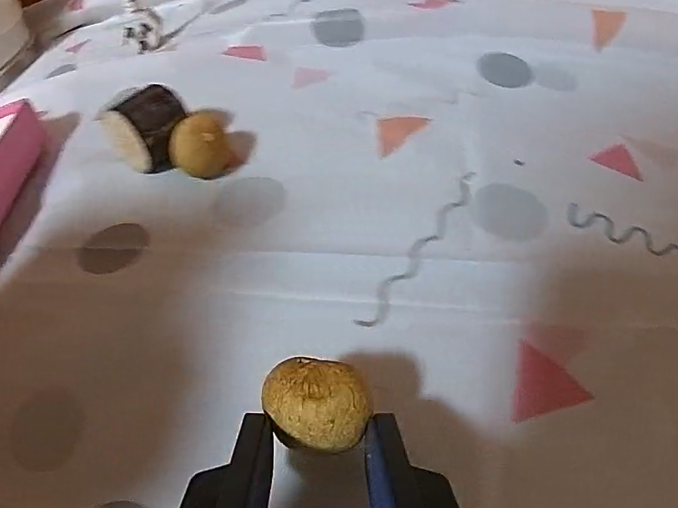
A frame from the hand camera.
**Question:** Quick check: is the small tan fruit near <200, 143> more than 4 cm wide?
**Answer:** no

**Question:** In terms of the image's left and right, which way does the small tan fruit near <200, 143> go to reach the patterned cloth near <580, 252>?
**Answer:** right

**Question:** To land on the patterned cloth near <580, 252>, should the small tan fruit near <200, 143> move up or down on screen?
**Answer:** down

